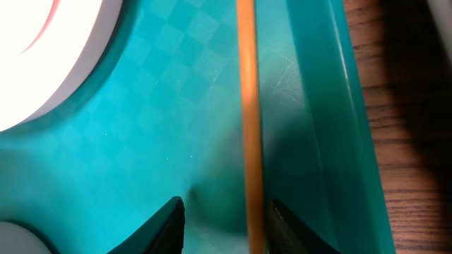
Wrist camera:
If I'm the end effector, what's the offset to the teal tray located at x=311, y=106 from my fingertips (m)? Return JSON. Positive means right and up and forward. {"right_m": 0.036, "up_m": 0.040, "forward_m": 0.017}
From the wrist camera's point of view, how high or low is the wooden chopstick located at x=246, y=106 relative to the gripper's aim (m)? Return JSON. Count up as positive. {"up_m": 0.037}
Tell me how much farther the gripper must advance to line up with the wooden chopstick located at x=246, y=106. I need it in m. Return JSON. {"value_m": 0.023}
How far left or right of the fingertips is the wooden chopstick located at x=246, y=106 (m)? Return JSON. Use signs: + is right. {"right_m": 0.010}
